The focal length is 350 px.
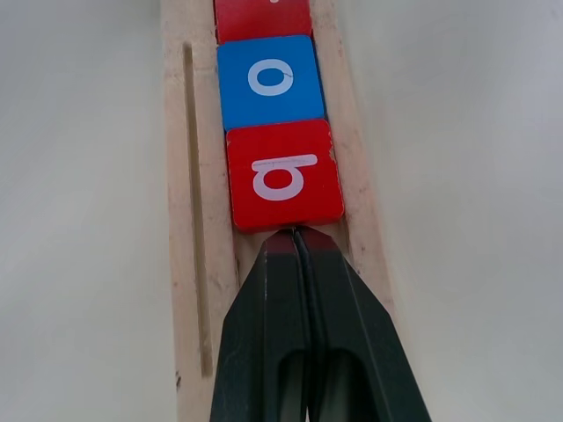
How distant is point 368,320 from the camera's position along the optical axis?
6.1cm

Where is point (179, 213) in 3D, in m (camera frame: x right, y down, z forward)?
(-0.029, 0.001, 0.103)

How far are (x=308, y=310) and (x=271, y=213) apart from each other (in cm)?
3.7

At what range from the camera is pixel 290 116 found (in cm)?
10.4

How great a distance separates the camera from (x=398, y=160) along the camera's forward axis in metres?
0.118

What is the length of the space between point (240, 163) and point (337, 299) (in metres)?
0.051

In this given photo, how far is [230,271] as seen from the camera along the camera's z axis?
9.6 cm

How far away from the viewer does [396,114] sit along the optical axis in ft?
0.400

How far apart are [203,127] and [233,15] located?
0.037 meters

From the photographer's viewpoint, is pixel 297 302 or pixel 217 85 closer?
pixel 297 302

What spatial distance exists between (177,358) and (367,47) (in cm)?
12.3

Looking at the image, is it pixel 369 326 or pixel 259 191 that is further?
pixel 259 191

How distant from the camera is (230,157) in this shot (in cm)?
10.0

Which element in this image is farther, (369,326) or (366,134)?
(366,134)

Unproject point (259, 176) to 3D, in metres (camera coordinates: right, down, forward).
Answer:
(-0.005, -0.010, 0.098)

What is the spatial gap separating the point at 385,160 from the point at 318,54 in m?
0.041

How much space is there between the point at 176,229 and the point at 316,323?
0.056 metres

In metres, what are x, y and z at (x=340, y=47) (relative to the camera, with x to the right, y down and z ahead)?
(0.021, -0.054, 0.115)

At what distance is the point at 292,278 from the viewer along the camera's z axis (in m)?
0.068

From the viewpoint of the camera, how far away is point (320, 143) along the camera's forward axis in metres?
0.100

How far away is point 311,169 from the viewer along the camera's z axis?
9.8 cm
